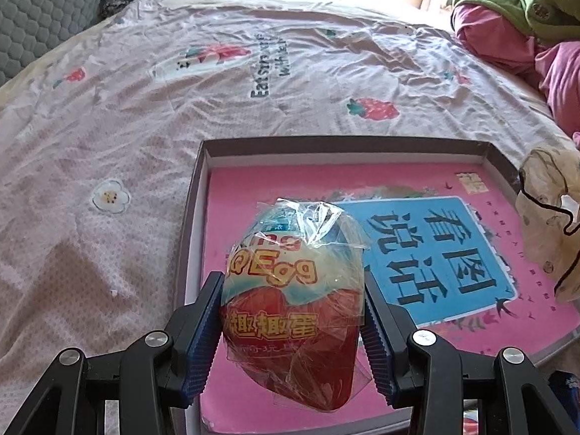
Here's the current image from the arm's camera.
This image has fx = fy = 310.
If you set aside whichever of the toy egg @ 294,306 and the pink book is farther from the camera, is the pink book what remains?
no
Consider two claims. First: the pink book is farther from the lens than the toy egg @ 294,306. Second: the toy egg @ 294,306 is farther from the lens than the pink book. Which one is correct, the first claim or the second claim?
the first claim
